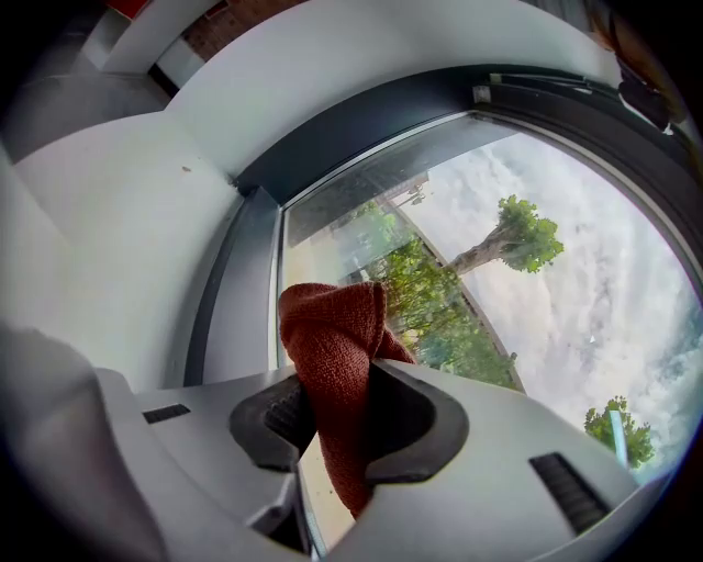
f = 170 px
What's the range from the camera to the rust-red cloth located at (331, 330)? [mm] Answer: It's 87 mm away.
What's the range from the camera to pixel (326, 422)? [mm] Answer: It's 68 mm away.
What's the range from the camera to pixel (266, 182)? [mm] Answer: It's 323 mm away.
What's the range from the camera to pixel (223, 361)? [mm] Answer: It's 114 mm away.
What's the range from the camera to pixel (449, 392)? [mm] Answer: It's 54 mm away.
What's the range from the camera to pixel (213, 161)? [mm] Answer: It's 272 mm away.
